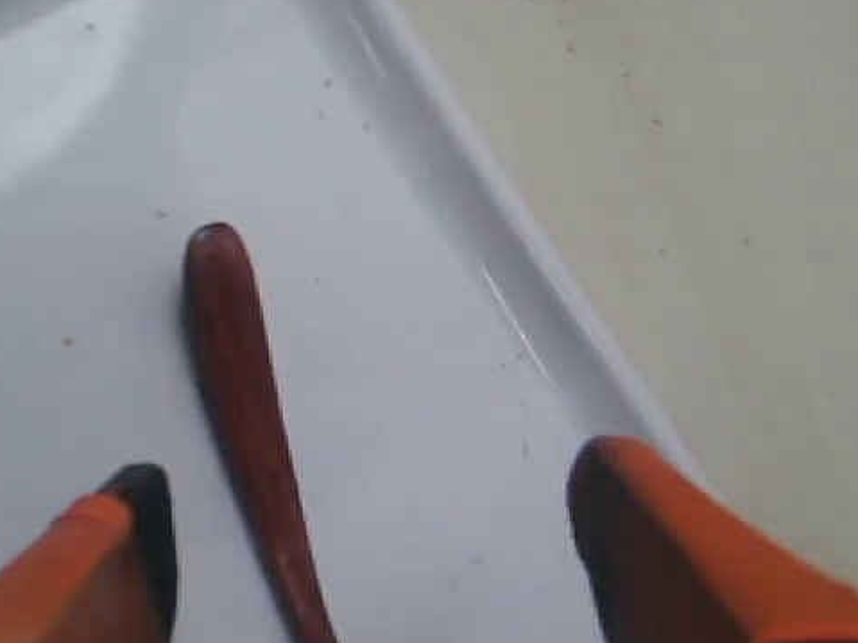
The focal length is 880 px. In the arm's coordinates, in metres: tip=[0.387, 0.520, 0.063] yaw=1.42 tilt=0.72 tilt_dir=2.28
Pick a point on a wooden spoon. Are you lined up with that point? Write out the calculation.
Wooden spoon: at (244, 375)
Going straight down, the gripper lands at: (198, 495)
Gap right in the picture ≈ 0.005 m
Gap up in the picture ≈ 0.024 m
Picture right, in the arm's axes = (cos(yaw), sin(yaw)) = (cos(1.42), sin(1.42)) = (0.150, 0.989)
Picture up, in the arm's axes = (-sin(yaw), cos(yaw)) = (-0.989, 0.150)
Move = gap right * picture right + gap up * picture up = 0.005 * (0.150, 0.989) + 0.024 * (-0.989, 0.150) = (-0.023, 0.009) m
New position = tip + move = (0.387, 0.520) + (-0.023, 0.009) = (0.364, 0.529) m
Length of the move = sqrt((-0.023)^2 + 0.009^2) = 0.025 m
Lined up (within 0.02 m)? 0.025 >= 0.02, so no
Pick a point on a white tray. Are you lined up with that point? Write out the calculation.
White tray: at (18, 160)
Going straight down, the gripper lands at: (198, 495)
Gap right in the picture ≈ -0.039 m
Gap up in the picture ≈ 0.065 m
Picture right, in the arm's axes = (cos(yaw), sin(yaw)) = (cos(1.42), sin(1.42)) = (0.150, 0.989)
Picture up, in the arm's axes = (-sin(yaw), cos(yaw)) = (-0.989, 0.150)
Move = gap right * picture right + gap up * picture up = -0.039 * (0.150, 0.989) + 0.065 * (-0.989, 0.150) = (-0.070, -0.029) m
New position = tip + move = (0.387, 0.520) + (-0.070, -0.029) = (0.317, 0.491) m
Length of the move = sqrt((-0.070)^2 + (-0.029)^2) = 0.076 m
Lined up (within 0.02 m)? 0.076 >= 0.02, so no
